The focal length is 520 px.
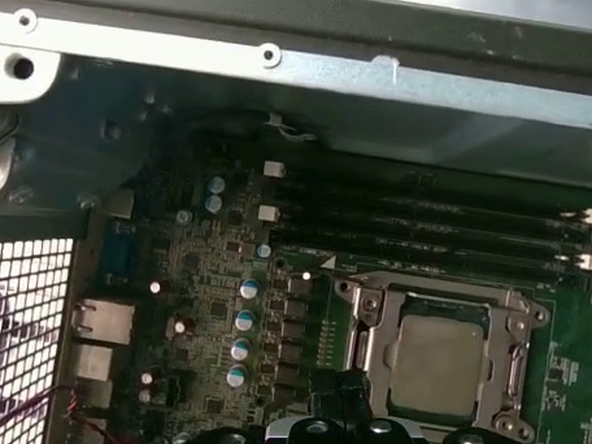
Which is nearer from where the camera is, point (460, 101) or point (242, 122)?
point (460, 101)

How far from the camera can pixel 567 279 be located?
24.3 centimetres

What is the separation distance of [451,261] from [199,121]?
0.13m

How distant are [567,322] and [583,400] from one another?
0.04 meters

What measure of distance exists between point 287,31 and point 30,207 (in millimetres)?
102

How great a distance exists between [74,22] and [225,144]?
0.15m

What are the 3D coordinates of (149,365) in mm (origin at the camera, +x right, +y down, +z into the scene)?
(-70, 68, 250)

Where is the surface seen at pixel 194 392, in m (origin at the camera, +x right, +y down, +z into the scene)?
(-0.049, 0.081, 0.251)

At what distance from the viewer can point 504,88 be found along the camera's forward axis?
0.322ft

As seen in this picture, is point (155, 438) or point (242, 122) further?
point (155, 438)

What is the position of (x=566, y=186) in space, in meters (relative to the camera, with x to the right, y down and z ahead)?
(0.127, -0.017, 0.239)

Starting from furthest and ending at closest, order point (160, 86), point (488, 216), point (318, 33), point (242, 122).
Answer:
point (488, 216), point (242, 122), point (160, 86), point (318, 33)

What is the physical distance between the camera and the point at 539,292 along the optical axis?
0.25 meters

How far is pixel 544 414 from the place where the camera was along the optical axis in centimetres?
24.6

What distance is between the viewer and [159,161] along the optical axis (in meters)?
0.25

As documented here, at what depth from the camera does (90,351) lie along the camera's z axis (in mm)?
224

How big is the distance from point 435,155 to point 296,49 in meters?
0.14

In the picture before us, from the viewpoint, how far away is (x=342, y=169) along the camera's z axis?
0.25m

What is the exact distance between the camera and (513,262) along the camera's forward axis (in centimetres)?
24.4

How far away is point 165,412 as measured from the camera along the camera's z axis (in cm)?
25.1

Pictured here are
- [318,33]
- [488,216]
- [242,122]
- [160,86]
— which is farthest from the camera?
[488,216]

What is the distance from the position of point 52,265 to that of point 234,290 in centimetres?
8.3
